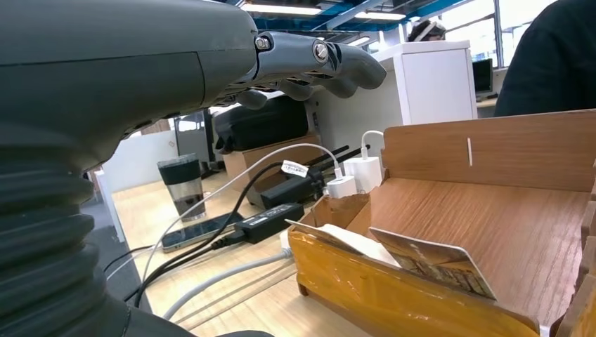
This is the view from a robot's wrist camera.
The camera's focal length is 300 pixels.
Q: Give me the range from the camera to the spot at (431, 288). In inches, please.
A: 6.3
